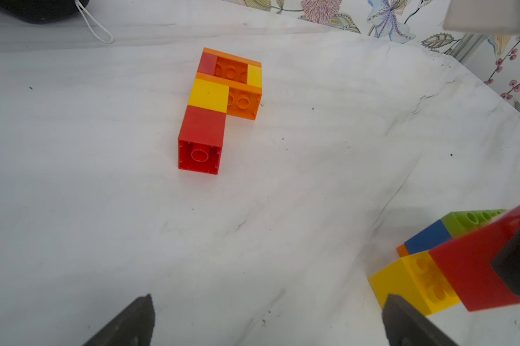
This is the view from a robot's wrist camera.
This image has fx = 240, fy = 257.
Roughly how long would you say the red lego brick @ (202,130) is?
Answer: 4.7 cm
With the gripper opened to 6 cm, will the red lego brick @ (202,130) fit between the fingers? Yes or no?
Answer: Yes
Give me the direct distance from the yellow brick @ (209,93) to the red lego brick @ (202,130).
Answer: 4.6 cm
